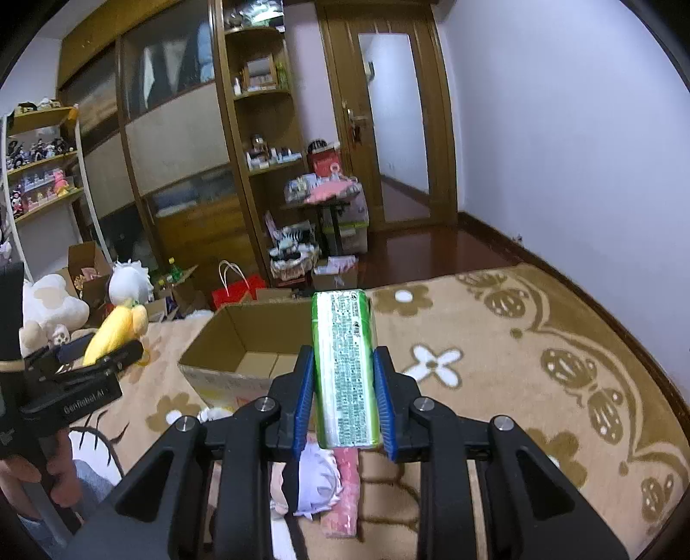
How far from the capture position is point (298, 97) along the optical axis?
4.966ft

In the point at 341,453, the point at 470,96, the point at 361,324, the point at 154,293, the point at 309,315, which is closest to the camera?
the point at 361,324

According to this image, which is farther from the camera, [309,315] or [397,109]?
[397,109]

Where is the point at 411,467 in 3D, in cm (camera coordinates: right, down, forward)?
(7.5, 20.3, 24.1)

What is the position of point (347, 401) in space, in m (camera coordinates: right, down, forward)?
(0.001, 0.050, 0.107)

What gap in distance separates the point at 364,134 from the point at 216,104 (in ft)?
3.53

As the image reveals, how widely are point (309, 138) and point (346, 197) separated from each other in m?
0.76

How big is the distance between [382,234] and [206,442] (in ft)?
7.00

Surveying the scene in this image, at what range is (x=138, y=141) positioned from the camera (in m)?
1.02

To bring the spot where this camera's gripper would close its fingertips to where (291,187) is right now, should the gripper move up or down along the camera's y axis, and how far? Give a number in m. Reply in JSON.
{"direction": "up", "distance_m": 0.577}

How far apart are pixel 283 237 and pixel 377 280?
59.3cm

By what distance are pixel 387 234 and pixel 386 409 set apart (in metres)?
2.10

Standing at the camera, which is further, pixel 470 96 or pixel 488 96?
pixel 470 96

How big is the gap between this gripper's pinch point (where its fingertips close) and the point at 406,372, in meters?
0.27

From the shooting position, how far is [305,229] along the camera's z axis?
5.222ft

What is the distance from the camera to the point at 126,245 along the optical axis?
1.42 metres

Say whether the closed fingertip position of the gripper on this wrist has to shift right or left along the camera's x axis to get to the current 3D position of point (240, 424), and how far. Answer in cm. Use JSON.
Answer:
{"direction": "left", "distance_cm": 3.1}

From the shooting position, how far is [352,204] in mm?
1555

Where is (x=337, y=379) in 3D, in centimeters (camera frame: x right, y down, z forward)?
(-0.3, 4.1, 11.2)

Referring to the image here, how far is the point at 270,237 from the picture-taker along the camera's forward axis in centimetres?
151.0

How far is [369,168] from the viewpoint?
1.84 meters

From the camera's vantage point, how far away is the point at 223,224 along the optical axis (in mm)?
1423

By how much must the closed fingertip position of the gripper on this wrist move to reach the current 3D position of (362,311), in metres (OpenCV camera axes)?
(0.008, -0.024, -0.003)

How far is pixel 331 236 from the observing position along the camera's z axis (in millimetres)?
1631

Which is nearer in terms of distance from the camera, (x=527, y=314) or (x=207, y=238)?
(x=527, y=314)

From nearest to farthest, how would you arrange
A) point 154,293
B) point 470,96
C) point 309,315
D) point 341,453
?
1. point 341,453
2. point 309,315
3. point 154,293
4. point 470,96

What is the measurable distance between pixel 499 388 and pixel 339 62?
6.865ft
